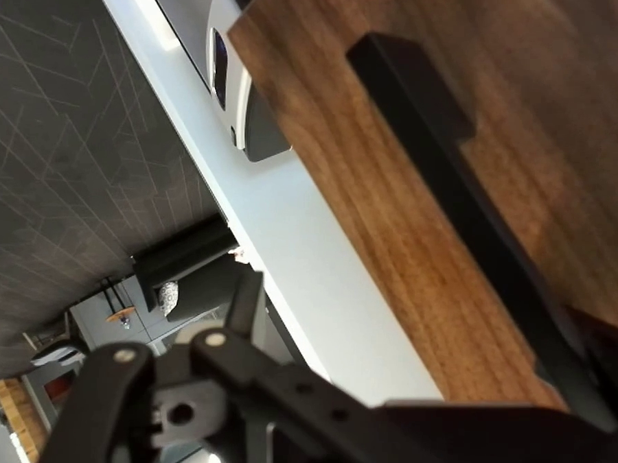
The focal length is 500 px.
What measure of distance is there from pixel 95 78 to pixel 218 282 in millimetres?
3709

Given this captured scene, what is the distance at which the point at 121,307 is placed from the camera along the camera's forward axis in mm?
5981

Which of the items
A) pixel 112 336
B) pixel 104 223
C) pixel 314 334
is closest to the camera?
pixel 314 334

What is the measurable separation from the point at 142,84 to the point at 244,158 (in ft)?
6.967

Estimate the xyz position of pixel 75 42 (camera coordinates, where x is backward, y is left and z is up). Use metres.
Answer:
(-2.297, 1.069, 0.867)

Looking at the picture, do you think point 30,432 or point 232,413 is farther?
point 30,432

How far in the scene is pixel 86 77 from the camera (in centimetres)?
254.9

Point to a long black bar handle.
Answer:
[443, 164]

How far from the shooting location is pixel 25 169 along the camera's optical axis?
2967mm

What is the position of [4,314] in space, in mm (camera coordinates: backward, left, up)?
(-5020, 3056, -834)

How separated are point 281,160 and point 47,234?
350.7 centimetres

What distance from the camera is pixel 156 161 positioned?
3.814 meters

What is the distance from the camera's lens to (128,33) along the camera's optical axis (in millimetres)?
1082

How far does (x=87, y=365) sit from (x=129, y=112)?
3203mm

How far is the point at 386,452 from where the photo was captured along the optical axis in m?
0.073

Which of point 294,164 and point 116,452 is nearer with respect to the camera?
point 116,452

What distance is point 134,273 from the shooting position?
233.98 inches

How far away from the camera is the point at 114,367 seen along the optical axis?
0.334 feet
